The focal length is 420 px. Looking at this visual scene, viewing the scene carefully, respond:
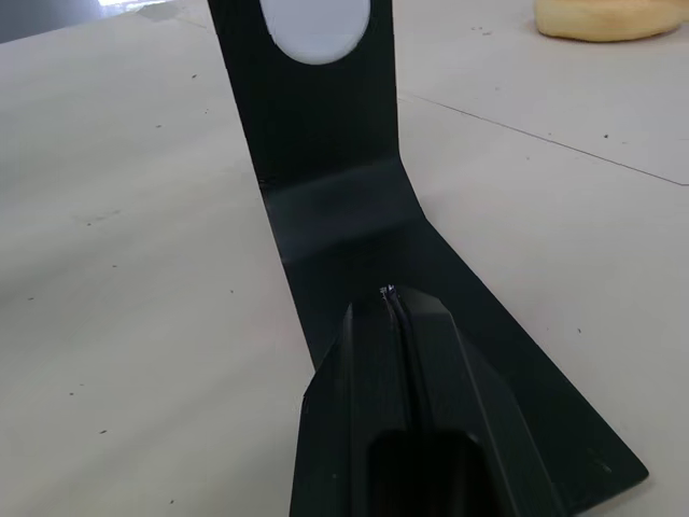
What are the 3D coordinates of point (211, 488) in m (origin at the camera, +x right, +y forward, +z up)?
(-0.029, 0.091, -0.051)

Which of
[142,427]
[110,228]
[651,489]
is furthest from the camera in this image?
[110,228]

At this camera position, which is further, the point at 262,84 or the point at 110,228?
the point at 110,228

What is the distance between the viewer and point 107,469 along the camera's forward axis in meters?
0.10

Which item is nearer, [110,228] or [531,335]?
[531,335]

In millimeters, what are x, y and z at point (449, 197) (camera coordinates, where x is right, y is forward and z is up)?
(40, 161, 21)

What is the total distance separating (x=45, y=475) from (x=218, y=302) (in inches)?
2.34

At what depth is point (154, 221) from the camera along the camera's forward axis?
0.566ft

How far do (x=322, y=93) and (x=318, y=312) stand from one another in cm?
6.4

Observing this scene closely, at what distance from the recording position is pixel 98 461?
0.10m

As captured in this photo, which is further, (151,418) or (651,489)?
(151,418)

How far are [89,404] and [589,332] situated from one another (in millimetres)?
133

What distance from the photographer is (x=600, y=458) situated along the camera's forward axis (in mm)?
82

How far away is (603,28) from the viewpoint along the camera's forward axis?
25.4cm

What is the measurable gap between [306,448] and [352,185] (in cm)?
9.2

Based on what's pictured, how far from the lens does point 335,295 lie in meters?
0.12

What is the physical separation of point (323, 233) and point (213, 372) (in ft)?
0.17

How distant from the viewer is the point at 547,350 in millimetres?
106

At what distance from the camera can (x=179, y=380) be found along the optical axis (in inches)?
4.44

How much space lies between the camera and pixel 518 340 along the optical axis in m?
0.10

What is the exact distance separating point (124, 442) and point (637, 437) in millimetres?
117

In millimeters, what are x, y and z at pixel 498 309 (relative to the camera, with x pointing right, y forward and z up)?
(41, 112, -15)

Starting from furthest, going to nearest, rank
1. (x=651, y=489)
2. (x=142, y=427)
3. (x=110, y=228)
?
1. (x=110, y=228)
2. (x=142, y=427)
3. (x=651, y=489)
